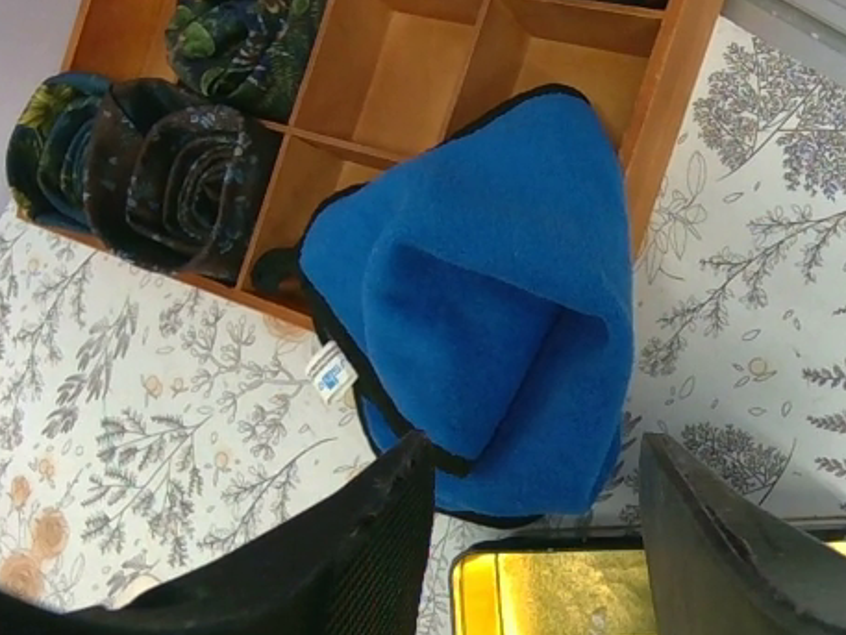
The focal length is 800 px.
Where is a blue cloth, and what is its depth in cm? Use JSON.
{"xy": [467, 271], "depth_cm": 29.5}
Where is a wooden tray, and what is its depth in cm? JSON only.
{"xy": [428, 0], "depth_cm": 39.4}
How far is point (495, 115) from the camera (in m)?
0.337
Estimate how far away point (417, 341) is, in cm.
29.2
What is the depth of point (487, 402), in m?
0.297
